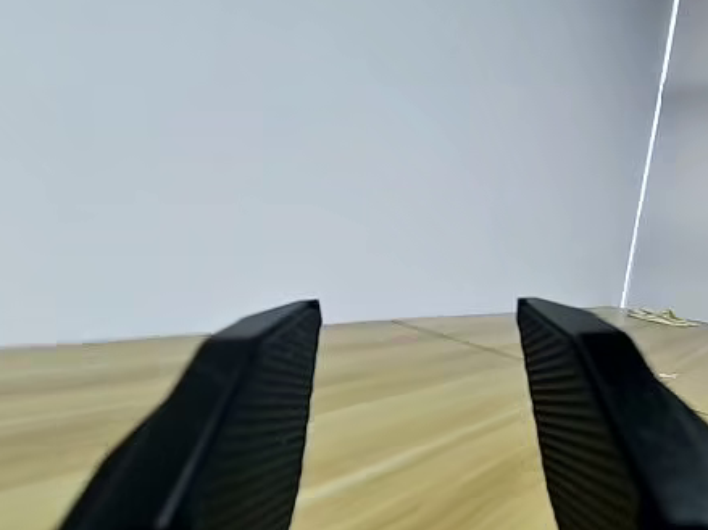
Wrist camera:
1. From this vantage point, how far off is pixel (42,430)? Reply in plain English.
I'd say 38.6 centimetres.
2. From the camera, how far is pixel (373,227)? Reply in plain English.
80.4 centimetres, roughly.
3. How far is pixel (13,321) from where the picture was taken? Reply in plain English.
Its depth is about 52.3 centimetres.
